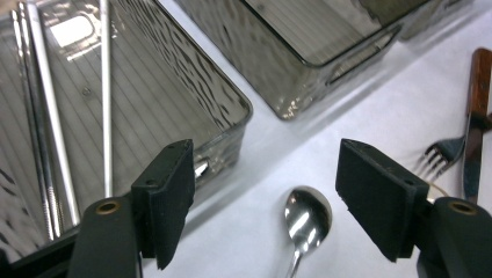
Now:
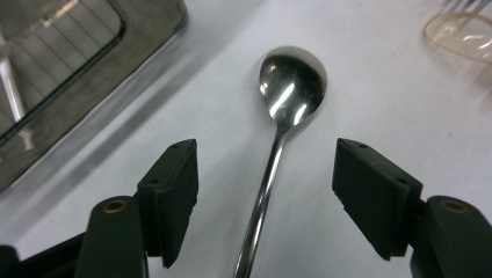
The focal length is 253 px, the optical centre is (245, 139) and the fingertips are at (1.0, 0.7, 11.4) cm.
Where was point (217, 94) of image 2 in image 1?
[252, 214]
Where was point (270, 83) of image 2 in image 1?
[291, 211]
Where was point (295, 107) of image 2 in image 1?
[308, 230]
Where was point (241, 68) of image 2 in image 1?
[271, 198]
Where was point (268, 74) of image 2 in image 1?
[290, 204]
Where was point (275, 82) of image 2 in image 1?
[294, 210]
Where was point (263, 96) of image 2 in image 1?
[286, 220]
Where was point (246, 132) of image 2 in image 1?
[270, 247]
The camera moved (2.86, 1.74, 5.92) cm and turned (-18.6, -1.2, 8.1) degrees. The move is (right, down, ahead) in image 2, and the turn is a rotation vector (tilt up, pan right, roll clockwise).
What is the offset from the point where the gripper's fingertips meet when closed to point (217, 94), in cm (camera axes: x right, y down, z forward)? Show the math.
In image 1: (252, 214)
Lens distortion: small
With the camera's turn undone = (252, 214) rotated by (18.6, 1.2, -8.1) degrees = (261, 128)
Shift in x = 261 − 217 = 44 px
Pixels from centre = 261 − 245 = 16 px
Depth = (focal length × move right − pixels from centre × move ahead) / shift = (253 × 2.86 − 16 × 5.92) / 44 = (723.58 − 94.72) / 44 = 628.86 / 44 = 14.3 cm
Right of the camera = (x − centre x) × depth / focal length = (217 − 245) × 14.3 / 253 = -1.6 cm
Down from the camera = (y − centre y) × depth / focal length = (94 − 139) × 14.3 / 253 = -2.5 cm
From the fingertips = (right, down, depth) − fingertips = (-1.6, -2.5, 14.3) − (1.0, 0.7, 11.4) = (-2.6, -3.2, 2.9) cm
Between the fingers? no
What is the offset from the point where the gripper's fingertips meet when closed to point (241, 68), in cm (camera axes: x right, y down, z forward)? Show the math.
In image 1: (271, 198)
Lens distortion: small
With the camera's turn undone = (271, 198) rotated by (18.6, 1.2, -8.1) degrees = (278, 111)
Shift in y = 111 − 68 = 43 px
Pixels from centre = 111 − 139 = -28 px
Depth = (focal length × move down − pixels from centre × move ahead) / shift = (253 × 1.74 − (-28) × 5.92) / 43 = (440.22 − (-165.76)) / 43 = 605.98 / 43 = 14.1 cm
Right of the camera = (x − centre x) × depth / focal length = (241 − 245) × 14.1 / 253 = -0.2 cm
Down from the camera = (y − centre y) × depth / focal length = (68 − 139) × 14.1 / 253 = -4.0 cm
From the fingertips = (right, down, depth) − fingertips = (-0.2, -4.0, 14.1) − (1.0, 0.7, 11.4) = (-1.2, -4.7, 2.7) cm
Between the fingers? no
